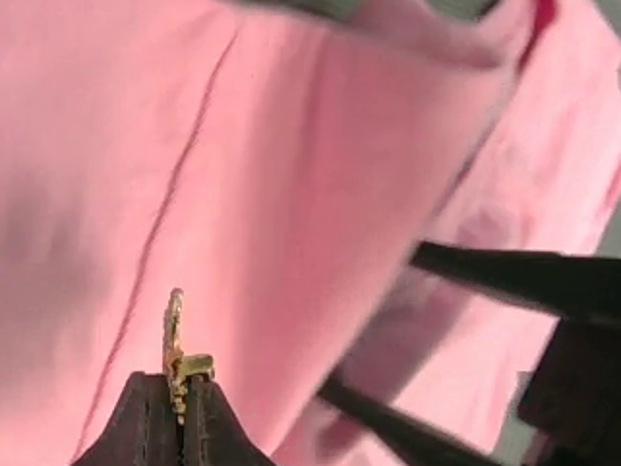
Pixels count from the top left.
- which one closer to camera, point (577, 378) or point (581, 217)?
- point (577, 378)
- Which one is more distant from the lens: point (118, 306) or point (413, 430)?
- The farther one is point (413, 430).
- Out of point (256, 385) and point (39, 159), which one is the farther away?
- The farther one is point (256, 385).
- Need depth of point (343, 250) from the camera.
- Somewhere near 0.211m.
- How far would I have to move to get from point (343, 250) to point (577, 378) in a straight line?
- Just about 0.081m.
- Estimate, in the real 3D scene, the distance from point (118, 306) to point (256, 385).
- The distance is about 0.072m.
